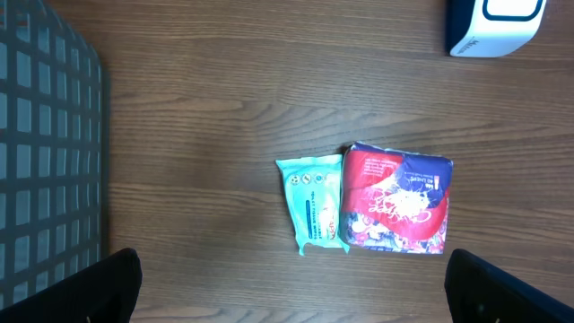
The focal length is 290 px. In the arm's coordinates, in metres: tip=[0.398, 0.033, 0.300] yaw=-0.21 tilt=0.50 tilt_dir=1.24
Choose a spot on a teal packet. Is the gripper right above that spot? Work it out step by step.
Teal packet: pixel (311, 173)
Where the gripper would land: (272, 195)
Error right in the picture ≈ 0.049 m
Error up in the picture ≈ 0.030 m
Picture right, in the arm's axes = (cos(yaw), sin(yaw)) = (cos(-0.21), sin(-0.21)) = (0.978, -0.208)
Picture up, in the arm's axes = (-sin(yaw), cos(yaw)) = (0.208, 0.978)
Move = error right × picture right + error up × picture up = 0.049 × (0.978, -0.208) + 0.030 × (0.208, 0.978) = (0.054, 0.019) m
Goal = tip + move = (0.398, 0.033) + (0.054, 0.019) = (0.452, 0.052) m
Distance to move = √(0.054² + 0.019²) = 0.057 m
Lined up (within 0.02 m)? 0.057 ≥ 0.02, so no
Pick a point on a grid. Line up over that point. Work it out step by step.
Grid: pixel (50, 68)
Where the gripper would land: (272, 195)
Error right in the picture ≈ -0.203 m
Error up in the picture ≈ 0.121 m
Picture right, in the arm's axes = (cos(yaw), sin(yaw)) = (cos(-0.21), sin(-0.21)) = (0.978, -0.208)
Picture up, in the arm's axes = (-sin(yaw), cos(yaw)) = (0.208, 0.978)
Move = error right × picture right + error up × picture up = -0.203 × (0.978, -0.208) + 0.121 × (0.208, 0.978) = (-0.173, 0.161) m
Goal = tip + move = (0.398, 0.033) + (-0.173, 0.161) = (0.225, 0.194) m
Distance to move = √((-0.173)² + 0.161²) = 0.236 m
Lined up before moving (within 0.02 m)? 0.236 ≥ 0.02, so no
